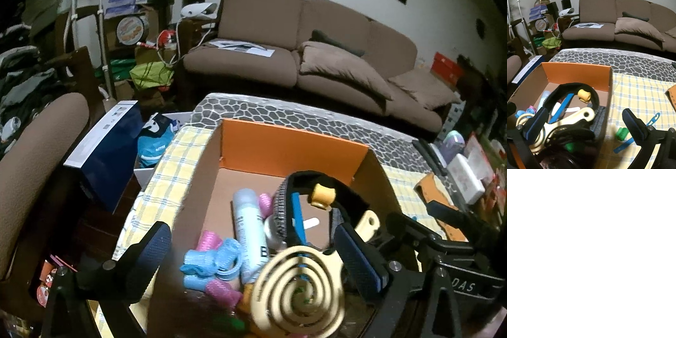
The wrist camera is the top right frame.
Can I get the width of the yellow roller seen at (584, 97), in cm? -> about 3.9 cm
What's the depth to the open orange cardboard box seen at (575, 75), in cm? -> about 27.2 cm
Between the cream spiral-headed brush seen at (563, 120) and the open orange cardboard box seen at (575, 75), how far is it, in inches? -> about 5.9 in
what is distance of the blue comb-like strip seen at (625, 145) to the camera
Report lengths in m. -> about 0.160 m
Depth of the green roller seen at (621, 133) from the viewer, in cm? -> about 17.3 cm
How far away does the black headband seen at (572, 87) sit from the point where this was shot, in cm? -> about 26.1 cm
